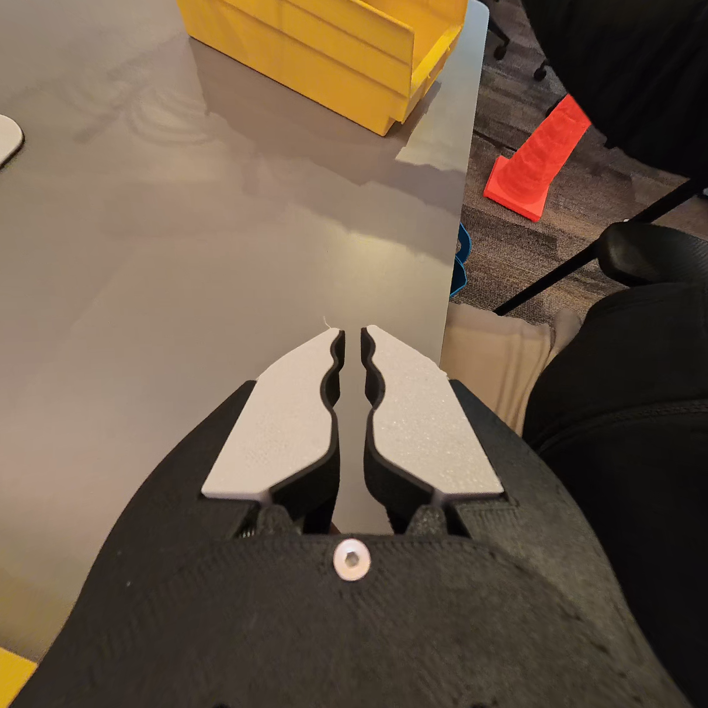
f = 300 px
Need depth of the point at (21,78) from the camera. Roughly is fine.

About 0.29 m from the camera.

Need depth of the point at (179,19) from the camera. Roughly is fine.

About 0.36 m from the camera.

Need depth of the point at (229,375) from the camera. Roughly is fine.

About 0.23 m from the camera.

Need depth of the point at (375,378) from the camera. Roughly is fine.

About 0.10 m from the camera.

Need depth of the point at (107,247) from the camera. Roughly is fine.

About 0.25 m from the camera.

Need depth of the point at (273,659) from the camera. Roughly is fine.

About 0.04 m from the camera.

What is the depth value of the point at (366,140)? Roughly is fine.

0.35 m, roughly.

In three-dimensional space, how far apart are the point at (375,378) and the point at (229,375)? Roughly is fine.

I get 0.17 m.

